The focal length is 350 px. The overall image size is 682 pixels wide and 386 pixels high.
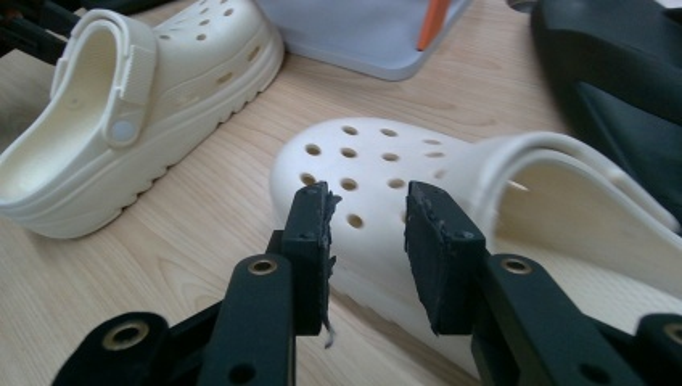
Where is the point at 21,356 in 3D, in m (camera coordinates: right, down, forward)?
(-0.205, 0.106, 0.225)

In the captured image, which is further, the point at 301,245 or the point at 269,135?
the point at 269,135

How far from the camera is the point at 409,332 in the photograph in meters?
0.188

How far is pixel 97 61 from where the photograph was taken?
27.5 centimetres

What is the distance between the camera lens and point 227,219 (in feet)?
0.833

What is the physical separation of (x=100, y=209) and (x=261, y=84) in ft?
0.545

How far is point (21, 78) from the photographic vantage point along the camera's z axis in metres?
0.424

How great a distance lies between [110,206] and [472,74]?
1.004ft

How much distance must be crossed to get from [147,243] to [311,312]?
22.3 cm

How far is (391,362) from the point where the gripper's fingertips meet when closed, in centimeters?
11.2

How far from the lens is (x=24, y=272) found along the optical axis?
26.2cm

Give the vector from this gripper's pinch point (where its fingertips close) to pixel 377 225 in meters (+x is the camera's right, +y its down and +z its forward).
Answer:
(0.008, 0.009, 0.052)

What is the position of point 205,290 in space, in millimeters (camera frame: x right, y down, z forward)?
(-88, 64, 227)

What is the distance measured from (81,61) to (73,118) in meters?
0.047

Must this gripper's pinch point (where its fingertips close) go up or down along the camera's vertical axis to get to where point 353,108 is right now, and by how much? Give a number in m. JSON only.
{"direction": "up", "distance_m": 0.077}

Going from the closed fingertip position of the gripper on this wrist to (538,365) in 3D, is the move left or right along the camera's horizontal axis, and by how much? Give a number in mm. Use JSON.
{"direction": "right", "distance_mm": 20}

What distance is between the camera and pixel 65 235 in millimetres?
258

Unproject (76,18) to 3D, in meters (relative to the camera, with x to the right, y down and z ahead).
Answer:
(-0.248, -0.164, 0.327)

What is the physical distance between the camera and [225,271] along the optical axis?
232 mm

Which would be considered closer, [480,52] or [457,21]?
[480,52]

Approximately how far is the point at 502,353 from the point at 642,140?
20.5 centimetres

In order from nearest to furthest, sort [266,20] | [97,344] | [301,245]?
[97,344] < [301,245] < [266,20]

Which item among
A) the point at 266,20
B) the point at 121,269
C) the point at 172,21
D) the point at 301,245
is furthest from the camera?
the point at 266,20

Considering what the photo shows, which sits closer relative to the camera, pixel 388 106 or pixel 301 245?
pixel 301 245

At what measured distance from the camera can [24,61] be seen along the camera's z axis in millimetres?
445

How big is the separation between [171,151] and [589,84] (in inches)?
12.12

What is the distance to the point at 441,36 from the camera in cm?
31.7
